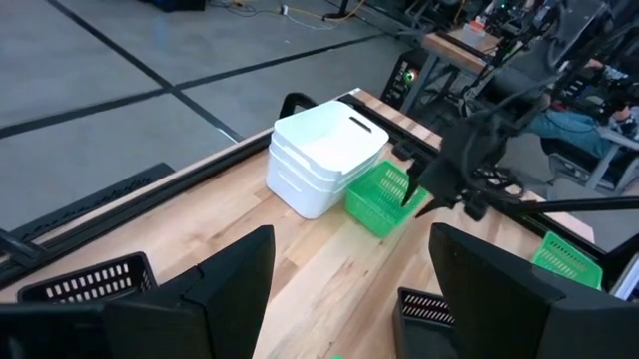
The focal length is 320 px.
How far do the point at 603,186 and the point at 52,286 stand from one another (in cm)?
289.6

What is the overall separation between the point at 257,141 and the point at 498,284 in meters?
0.611

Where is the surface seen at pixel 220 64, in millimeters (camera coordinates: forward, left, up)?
(2561, 814, 943)

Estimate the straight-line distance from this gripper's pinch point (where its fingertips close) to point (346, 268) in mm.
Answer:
428

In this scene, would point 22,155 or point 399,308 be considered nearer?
point 399,308

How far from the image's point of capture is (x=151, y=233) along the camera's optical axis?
1.491ft

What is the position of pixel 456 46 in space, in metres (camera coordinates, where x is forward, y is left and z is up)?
(1.921, -0.803, 0.817)

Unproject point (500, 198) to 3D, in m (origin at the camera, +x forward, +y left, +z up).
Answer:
(0.774, -0.429, -0.039)

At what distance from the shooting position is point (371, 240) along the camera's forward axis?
22.79 inches

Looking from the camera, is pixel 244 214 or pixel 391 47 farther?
pixel 391 47

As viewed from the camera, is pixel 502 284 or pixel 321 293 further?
pixel 321 293

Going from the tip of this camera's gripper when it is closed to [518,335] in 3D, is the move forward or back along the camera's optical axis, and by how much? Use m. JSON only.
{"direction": "back", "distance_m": 0.045}

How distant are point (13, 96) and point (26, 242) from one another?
1.875 m

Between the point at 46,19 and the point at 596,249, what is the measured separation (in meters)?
3.274

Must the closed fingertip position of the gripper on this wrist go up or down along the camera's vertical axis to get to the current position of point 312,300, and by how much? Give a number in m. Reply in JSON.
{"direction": "down", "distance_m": 0.150}

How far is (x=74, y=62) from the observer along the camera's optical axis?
2.020 meters

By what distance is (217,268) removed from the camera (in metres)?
0.073

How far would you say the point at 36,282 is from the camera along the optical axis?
33.2cm

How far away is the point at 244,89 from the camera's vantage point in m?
2.405

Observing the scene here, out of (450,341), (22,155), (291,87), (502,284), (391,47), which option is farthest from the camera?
(391,47)

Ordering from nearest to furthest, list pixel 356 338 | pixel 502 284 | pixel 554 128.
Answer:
pixel 502 284, pixel 356 338, pixel 554 128

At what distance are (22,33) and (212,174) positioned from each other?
8.120ft

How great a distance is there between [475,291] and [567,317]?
0.027 metres

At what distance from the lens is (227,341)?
68 millimetres

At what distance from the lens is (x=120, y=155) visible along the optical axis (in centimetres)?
160.6

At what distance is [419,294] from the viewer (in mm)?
461

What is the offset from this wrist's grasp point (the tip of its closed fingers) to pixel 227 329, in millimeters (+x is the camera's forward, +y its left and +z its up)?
(-42, 30, -12)
